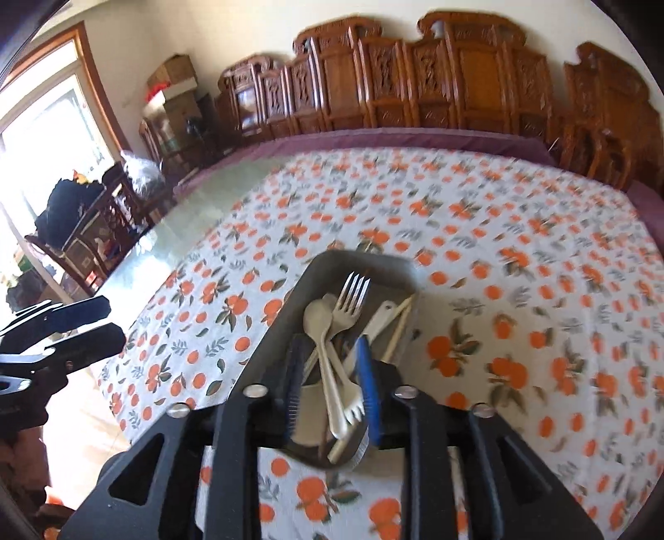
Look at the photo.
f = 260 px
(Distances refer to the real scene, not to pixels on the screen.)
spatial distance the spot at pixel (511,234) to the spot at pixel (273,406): 38 cm.
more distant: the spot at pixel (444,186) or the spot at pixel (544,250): The spot at pixel (444,186).
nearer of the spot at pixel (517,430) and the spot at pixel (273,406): The spot at pixel (273,406).
